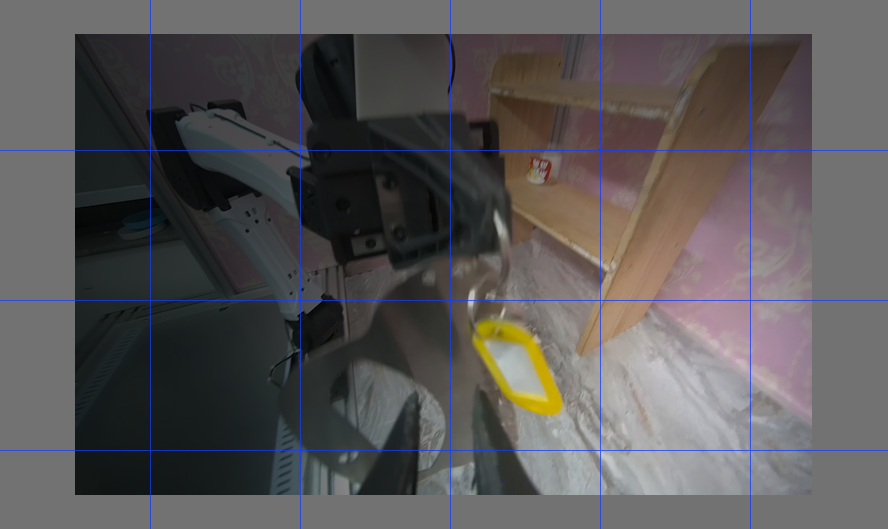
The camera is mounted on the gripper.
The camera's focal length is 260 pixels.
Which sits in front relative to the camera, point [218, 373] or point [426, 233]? point [426, 233]
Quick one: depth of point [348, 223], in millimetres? 131
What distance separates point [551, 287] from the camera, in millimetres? 702
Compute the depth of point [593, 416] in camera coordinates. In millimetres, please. 449
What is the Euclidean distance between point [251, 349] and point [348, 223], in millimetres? 616
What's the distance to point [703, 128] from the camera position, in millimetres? 321
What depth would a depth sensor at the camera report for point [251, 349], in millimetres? 571
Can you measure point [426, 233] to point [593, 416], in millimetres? 501
